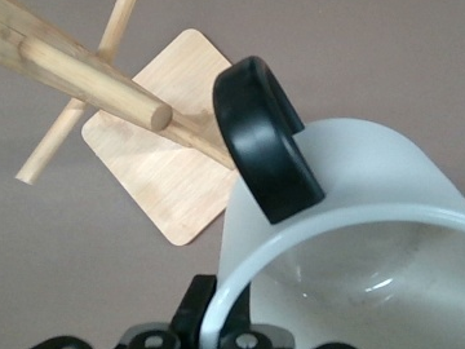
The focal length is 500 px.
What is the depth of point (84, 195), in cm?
50.2
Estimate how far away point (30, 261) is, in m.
0.499
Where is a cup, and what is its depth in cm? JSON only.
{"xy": [357, 248], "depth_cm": 20.0}
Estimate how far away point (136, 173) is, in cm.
49.1
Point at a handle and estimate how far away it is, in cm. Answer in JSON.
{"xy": [257, 116], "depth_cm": 11.1}
